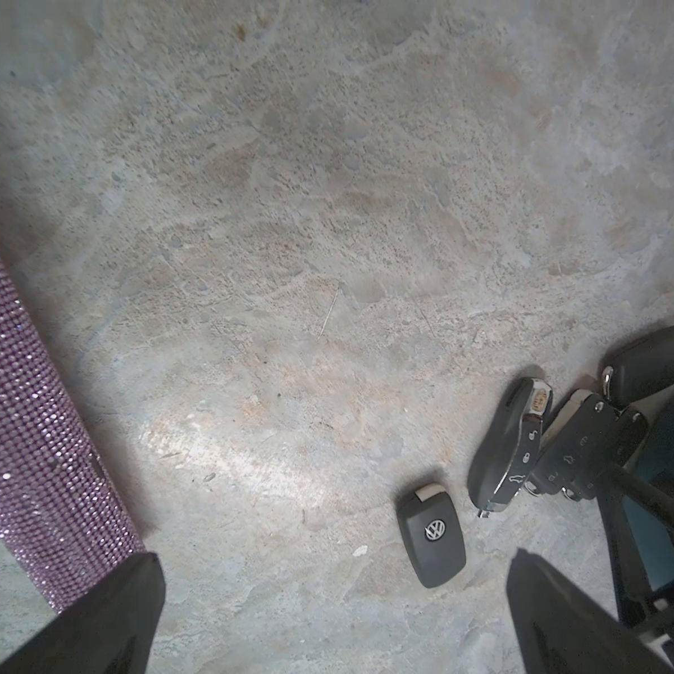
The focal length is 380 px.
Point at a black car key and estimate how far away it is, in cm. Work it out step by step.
Pixel: (652, 363)
Endpoints: (640, 339), (663, 389)
Span in pixels = sqrt((663 - 640)**2 + (389 - 339)**2) = 55 px
Real span ~ 3.5 cm
Depth = focal length * real span / span in pixels = 380 * 3.5 / 55 = 24.2 cm
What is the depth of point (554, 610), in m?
0.072
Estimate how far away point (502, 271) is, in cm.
19.4
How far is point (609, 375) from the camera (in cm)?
22.5
